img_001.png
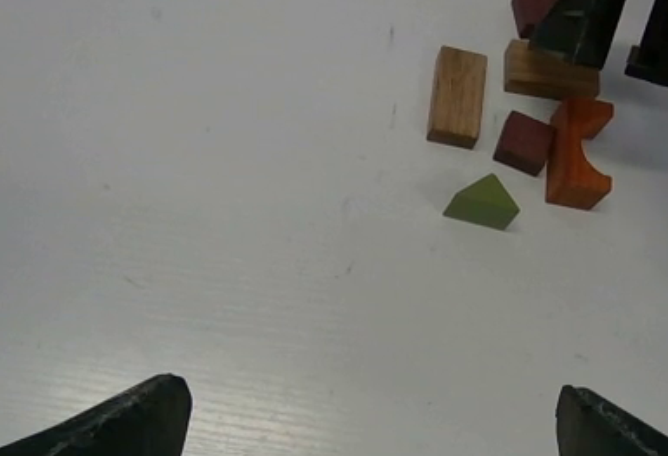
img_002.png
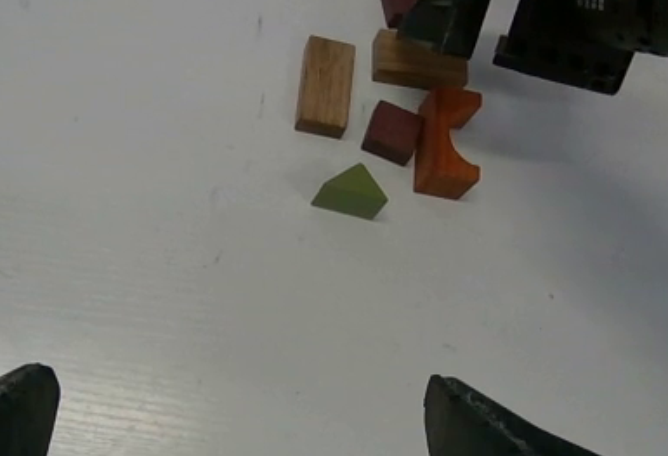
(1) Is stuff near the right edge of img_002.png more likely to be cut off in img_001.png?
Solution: Yes.
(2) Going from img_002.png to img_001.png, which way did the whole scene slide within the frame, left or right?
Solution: Right.
